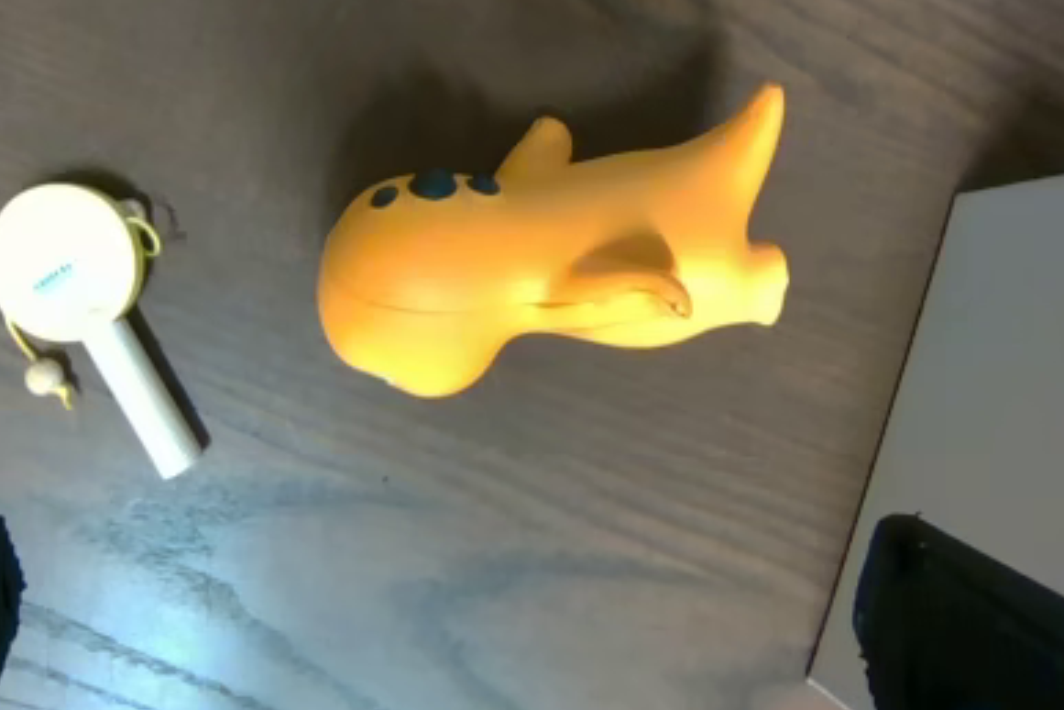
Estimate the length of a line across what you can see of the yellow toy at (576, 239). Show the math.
Physical span ~ 13.0 cm
Opposite edges: (318, 296), (753, 200)
Span in the image = sqrt((753 - 318)**2 + (296 - 200)**2) = 445 px
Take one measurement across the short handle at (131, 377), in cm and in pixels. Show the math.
Physical span ~ 5.2 cm
Opposite edges: (103, 328), (185, 468)
Span in the image = sqrt((185 - 103)**2 + (468 - 328)**2) = 162 px
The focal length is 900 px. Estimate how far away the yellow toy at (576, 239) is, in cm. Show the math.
Distance = focal length * physical span / span in the image = 900 * 13.0 / 445 = 26.3 cm
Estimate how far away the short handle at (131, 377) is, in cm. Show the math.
Distance = focal length * physical span / span in the image = 900 * 5.2 / 162 = 28.9 cm
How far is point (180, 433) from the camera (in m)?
0.29
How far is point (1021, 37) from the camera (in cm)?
33.9
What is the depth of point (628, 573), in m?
0.31
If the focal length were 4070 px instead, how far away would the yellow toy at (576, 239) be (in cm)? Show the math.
Distance = focal length * physical span / span in the image = 4070 * 13.0 / 445 = 118.9 cm
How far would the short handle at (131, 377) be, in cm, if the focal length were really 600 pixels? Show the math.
Distance = focal length * physical span / span in the image = 600 * 5.2 / 162 = 19.3 cm
